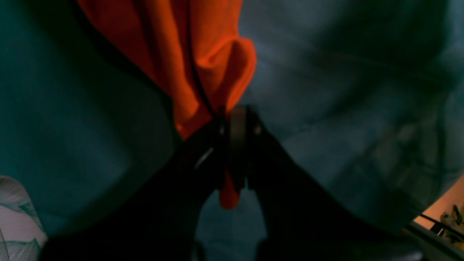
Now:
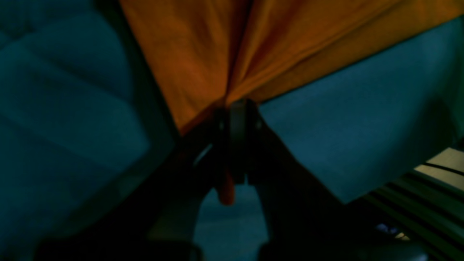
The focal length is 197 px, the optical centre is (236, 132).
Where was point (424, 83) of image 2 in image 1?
[381, 184]
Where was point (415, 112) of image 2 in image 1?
[378, 204]
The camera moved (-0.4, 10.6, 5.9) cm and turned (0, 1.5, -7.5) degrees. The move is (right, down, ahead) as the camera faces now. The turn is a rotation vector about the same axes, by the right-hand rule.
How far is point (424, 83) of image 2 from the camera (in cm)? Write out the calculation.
Match in image 1: (381, 184)
Lens distortion: small
Without the rotation = (381, 184) rotated by (0, -1.5, 7.5) degrees = (365, 201)
Shift in y = 201 - 83 = 118 px
Pixels from centre = 201 - 132 = 69 px
Depth = (focal length · move down - pixels from centre · move ahead) / shift = (197 · 10.6 - 69 · 5.9) / 118 = (2088.2 - 407.1) / 118 = 1681.1 / 118 = 14.2 cm
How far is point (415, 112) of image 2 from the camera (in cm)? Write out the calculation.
Match in image 1: (378, 204)
Lens distortion: small
Without the rotation = (378, 204) rotated by (0, -1.5, 7.5) degrees = (360, 220)
Shift in y = 220 - 112 = 108 px
Pixels from centre = 220 - 132 = 88 px
Depth = (focal length · move down - pixels from centre · move ahead) / shift = (197 · 10.6 - 88 · 5.9) / 108 = (2088.2 - 519.2) / 108 = 1569 / 108 = 14.5 cm
